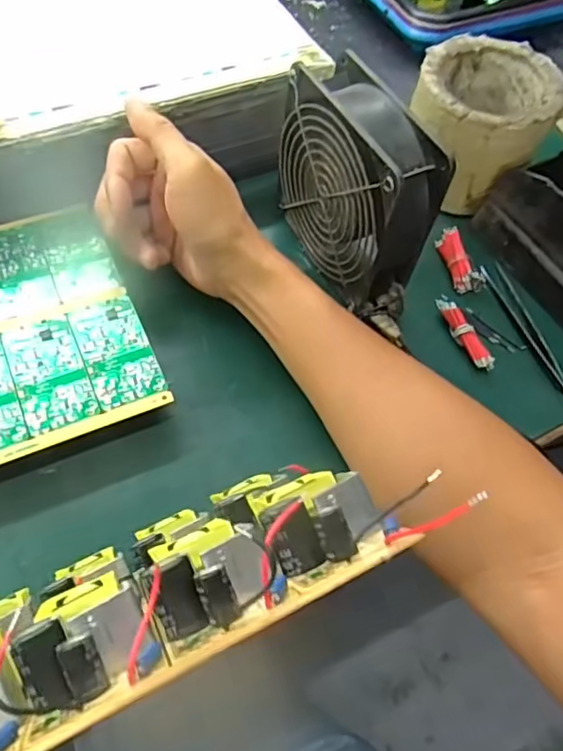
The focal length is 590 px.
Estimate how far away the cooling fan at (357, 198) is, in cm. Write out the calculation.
Endpoints: (366, 66), (368, 323)
True size ≈ 16.5 cm
Size in the image = √((368 − 366)² + (323 − 66)²) = 257 px
Distance from the camera = focal length × true size ÷ size in the image = 590 × 16.5 ÷ 257 = 37.9 cm
